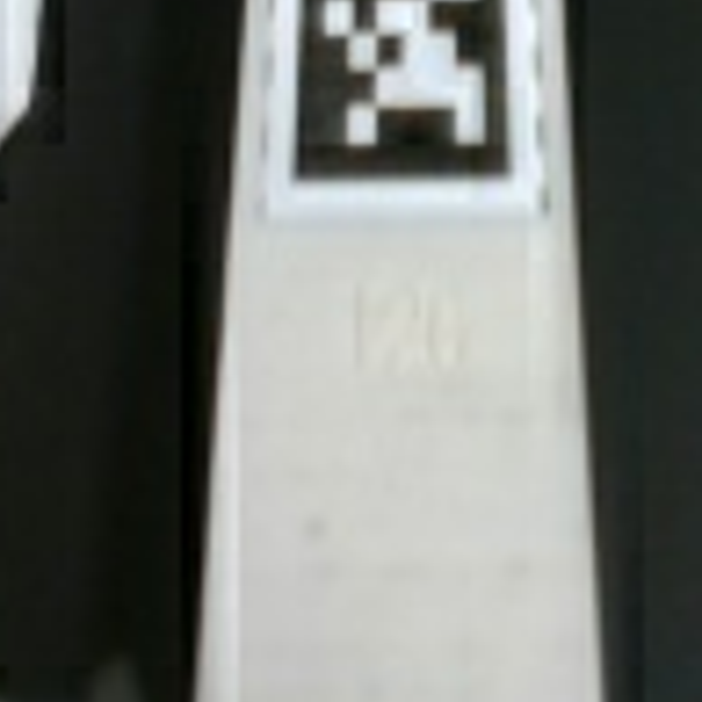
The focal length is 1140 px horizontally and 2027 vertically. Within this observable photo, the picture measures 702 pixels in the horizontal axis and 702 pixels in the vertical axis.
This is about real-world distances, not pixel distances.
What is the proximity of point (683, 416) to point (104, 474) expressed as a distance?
0.065 m

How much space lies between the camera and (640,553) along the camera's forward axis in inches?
4.84

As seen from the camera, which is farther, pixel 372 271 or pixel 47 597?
pixel 47 597

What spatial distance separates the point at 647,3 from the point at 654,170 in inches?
0.62

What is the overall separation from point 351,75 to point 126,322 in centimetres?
4.2

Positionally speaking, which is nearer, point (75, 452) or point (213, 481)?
point (213, 481)

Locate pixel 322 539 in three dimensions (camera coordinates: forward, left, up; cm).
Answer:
(9.1, 0.2, -0.8)

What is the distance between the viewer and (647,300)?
133 millimetres

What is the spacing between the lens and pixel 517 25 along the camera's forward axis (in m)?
0.107

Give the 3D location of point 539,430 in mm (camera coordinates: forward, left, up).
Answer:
(93, -15, -4)

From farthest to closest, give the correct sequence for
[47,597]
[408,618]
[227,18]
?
[227,18]
[47,597]
[408,618]

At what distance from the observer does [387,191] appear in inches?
4.02

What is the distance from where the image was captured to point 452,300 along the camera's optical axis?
0.098 meters

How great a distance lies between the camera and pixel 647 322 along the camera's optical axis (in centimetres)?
13.2

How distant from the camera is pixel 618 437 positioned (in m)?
0.127

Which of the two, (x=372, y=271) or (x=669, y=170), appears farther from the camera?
(x=669, y=170)

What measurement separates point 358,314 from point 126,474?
4.2cm

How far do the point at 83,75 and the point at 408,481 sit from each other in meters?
0.073

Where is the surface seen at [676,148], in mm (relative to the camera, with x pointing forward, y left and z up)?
(139, -41, 14)

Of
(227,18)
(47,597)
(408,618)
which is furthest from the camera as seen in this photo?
(227,18)

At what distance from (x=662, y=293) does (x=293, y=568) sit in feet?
0.199

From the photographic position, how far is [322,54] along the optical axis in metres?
0.108

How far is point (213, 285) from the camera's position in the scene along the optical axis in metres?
0.138
